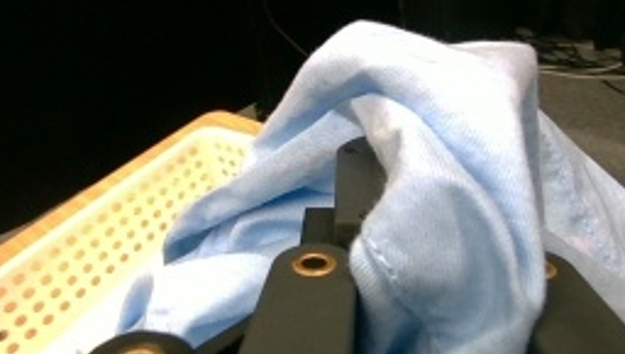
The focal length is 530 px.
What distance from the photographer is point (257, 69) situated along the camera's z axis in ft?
5.362

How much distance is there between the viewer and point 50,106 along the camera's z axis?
4.330 feet

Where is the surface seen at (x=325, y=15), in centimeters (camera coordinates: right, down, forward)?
(4.1, -47.4, 153.4)

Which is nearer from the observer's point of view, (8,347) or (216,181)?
(8,347)

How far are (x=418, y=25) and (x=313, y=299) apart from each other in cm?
148.9

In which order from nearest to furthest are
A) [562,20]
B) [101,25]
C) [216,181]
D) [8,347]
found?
[8,347] < [216,181] < [101,25] < [562,20]

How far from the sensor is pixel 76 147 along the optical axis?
1408 mm

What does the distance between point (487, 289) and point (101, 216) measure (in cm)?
43.3

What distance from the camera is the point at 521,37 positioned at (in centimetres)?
201.5

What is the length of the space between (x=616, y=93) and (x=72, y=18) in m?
1.616

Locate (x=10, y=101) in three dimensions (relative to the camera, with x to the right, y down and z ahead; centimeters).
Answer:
(-69.5, -17.7, 125.6)

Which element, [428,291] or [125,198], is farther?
[125,198]

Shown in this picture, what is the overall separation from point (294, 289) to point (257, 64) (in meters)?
1.600

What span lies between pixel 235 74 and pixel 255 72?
0.252 ft

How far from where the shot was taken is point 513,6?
1.912m

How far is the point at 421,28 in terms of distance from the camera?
146.6 centimetres

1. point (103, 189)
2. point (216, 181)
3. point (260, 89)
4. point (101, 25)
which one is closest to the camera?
point (216, 181)

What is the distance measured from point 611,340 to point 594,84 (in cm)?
193.7

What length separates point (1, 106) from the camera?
1249mm

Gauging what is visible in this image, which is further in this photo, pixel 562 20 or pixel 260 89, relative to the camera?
pixel 562 20

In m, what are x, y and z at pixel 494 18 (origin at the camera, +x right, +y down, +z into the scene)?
(0.636, -0.554, 1.785)

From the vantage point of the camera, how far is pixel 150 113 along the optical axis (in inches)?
59.65

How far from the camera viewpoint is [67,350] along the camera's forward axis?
43.4 cm
